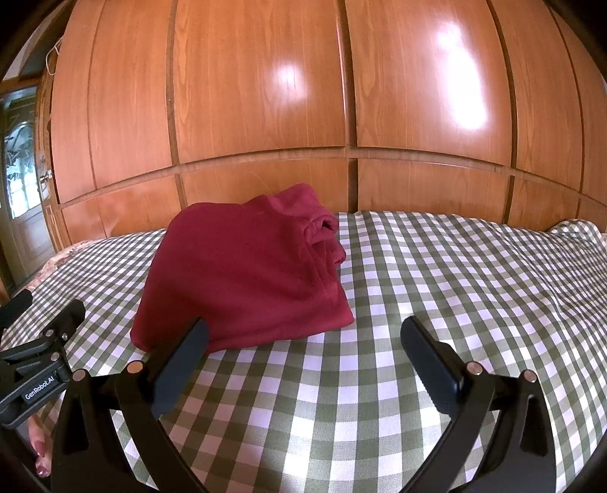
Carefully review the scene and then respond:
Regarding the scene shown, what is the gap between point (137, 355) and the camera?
0.16 metres

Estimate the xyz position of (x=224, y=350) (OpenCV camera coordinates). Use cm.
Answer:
(-6.4, 8.5, 17.8)

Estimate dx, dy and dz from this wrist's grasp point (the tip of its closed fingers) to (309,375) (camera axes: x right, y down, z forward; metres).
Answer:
(0.006, 0.055, 0.023)

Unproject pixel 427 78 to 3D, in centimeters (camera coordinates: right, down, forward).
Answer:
(25.4, -34.1, 30.4)

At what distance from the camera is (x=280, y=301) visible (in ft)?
0.58

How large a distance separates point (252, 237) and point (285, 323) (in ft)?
0.27

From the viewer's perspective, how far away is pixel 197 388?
0.463 feet

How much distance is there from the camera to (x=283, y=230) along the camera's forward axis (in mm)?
212

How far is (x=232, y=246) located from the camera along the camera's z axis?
19.9 centimetres

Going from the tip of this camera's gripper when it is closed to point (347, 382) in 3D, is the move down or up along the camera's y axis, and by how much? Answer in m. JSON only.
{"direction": "down", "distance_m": 0.057}

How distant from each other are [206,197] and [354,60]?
42.2cm

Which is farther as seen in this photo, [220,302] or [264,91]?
[264,91]

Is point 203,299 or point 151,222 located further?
point 151,222

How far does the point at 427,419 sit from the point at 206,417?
148mm

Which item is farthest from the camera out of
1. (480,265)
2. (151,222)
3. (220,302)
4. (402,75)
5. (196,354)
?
(151,222)

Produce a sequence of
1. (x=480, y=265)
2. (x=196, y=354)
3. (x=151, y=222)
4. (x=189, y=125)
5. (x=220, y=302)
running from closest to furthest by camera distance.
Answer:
(x=196, y=354) < (x=220, y=302) < (x=480, y=265) < (x=189, y=125) < (x=151, y=222)

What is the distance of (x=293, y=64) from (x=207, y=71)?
17.8 cm

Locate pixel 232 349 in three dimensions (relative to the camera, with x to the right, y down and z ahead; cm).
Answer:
(-5.6, 8.3, 17.9)

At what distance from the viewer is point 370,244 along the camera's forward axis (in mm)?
314

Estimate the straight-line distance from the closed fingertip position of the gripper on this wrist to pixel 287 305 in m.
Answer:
0.05

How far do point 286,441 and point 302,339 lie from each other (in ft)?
0.30

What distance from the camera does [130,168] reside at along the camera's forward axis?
1.432 ft

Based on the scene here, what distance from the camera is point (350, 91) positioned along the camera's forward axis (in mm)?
346

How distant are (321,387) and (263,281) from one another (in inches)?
3.66

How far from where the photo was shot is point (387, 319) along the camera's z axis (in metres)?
0.19

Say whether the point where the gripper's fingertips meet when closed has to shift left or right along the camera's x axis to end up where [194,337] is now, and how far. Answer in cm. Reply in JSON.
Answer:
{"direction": "left", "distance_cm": 4.8}

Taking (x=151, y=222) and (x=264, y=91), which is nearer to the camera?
(x=264, y=91)
